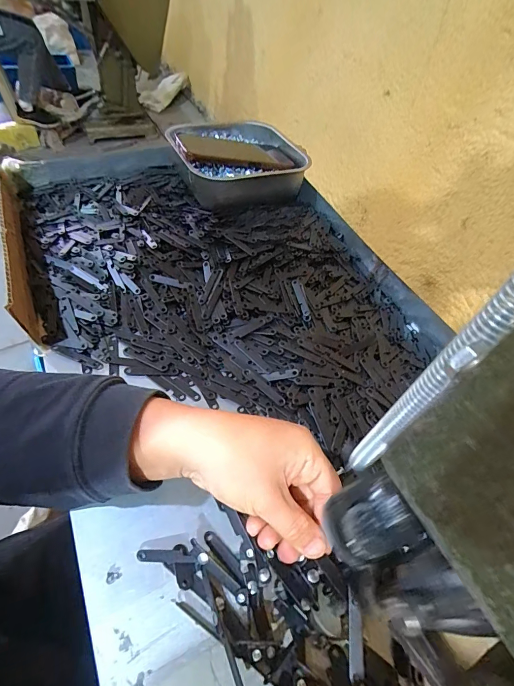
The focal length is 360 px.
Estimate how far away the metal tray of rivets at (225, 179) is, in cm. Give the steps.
Opposite edges: (178, 167), (311, 162)
True size ≈ 19.6 cm
Size in pixels = √((311 - 178)² + (167 - 162)²) = 133 px
Distance from the camera = focal length · true size / size in pixels = 360 · 19.6 / 133 = 53.1 cm
